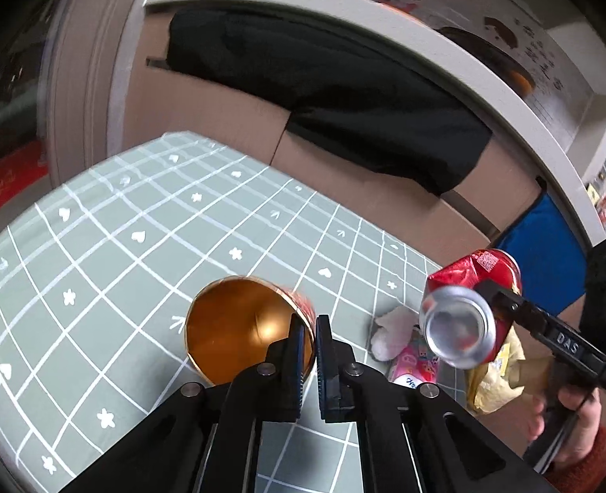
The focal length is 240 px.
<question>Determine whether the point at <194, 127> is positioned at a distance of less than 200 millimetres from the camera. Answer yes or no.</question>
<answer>no</answer>
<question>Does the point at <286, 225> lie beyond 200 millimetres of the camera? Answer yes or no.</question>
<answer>yes</answer>
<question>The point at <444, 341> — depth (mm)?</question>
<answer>about 139 millimetres</answer>
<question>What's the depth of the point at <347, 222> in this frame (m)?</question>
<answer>about 0.385 metres</answer>
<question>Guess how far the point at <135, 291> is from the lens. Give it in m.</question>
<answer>about 0.166 metres</answer>
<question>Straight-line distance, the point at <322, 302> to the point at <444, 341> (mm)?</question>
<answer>about 132 millimetres</answer>
